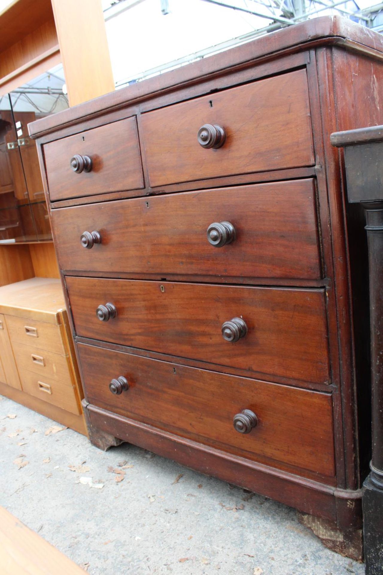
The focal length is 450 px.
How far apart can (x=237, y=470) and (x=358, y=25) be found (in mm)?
1164

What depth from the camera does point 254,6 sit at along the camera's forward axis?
5.91 meters

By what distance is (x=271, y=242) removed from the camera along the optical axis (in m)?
1.06

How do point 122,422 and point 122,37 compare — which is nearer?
point 122,422

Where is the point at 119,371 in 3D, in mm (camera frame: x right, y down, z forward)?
(-256, 299, 1604)

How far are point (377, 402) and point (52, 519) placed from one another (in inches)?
43.5

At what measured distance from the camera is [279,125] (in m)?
0.98

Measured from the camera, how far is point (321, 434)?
1091mm

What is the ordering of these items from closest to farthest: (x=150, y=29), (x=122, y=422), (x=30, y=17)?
(x=122, y=422)
(x=30, y=17)
(x=150, y=29)

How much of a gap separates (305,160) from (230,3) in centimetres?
547

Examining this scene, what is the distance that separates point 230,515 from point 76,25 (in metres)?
1.92

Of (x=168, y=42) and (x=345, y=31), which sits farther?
(x=168, y=42)

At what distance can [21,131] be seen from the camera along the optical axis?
2479 millimetres

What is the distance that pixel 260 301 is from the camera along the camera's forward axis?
1.12 m

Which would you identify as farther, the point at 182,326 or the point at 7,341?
the point at 7,341

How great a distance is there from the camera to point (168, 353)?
4.59ft

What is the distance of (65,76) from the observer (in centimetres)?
181

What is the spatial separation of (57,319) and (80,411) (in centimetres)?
40

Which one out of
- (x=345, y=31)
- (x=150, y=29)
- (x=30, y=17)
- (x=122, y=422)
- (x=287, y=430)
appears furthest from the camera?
(x=150, y=29)

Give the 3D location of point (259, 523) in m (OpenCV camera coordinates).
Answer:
(0.20, 0.68, 1.30)

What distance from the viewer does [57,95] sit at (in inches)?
82.1

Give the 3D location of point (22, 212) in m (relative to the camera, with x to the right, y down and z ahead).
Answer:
(-1.00, -0.45, 2.66)

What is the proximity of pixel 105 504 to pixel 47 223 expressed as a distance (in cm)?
155
